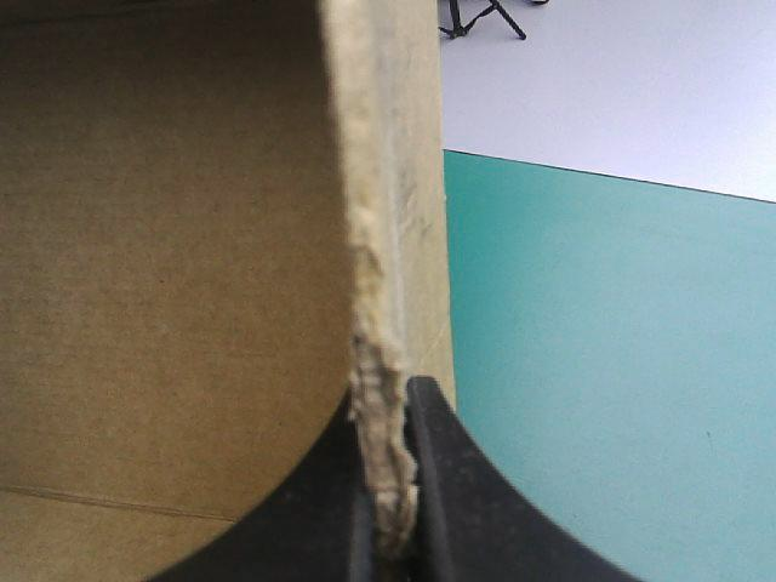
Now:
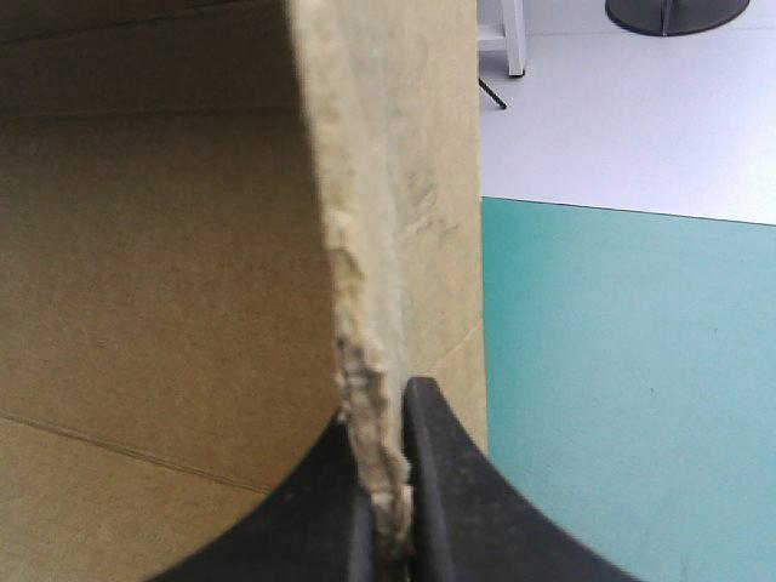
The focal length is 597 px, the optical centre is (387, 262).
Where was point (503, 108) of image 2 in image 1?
[523, 38]
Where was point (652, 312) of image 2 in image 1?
[716, 327]
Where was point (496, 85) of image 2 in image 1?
[516, 12]
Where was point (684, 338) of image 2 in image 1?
[757, 367]
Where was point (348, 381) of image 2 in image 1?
moved
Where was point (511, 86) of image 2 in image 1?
[532, 14]
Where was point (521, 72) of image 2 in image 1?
out of view
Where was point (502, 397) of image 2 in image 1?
[516, 426]
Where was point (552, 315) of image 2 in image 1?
[585, 321]
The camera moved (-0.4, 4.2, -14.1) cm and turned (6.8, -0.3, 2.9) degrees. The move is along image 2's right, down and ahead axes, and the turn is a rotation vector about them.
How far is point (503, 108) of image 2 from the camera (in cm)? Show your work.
Same point in image 1: (523, 38)
Lens distortion: small
Without the rotation = (523, 38) rotated by (-6.8, 0.3, -2.9) degrees = (512, 109)
Parallax in x = 512 − 503 = 9 px, too small to triangulate
Estimated depth ≈ 227.9 cm
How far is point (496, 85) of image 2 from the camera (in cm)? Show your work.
Same point in image 1: (516, 12)
Lens distortion: small
Without the rotation = (516, 12) rotated by (-6.8, 0.3, -2.9) degrees = (503, 86)
Parallax in x = 503 − 496 = 7 px, too small to triangulate
Estimated depth ≈ 236.5 cm
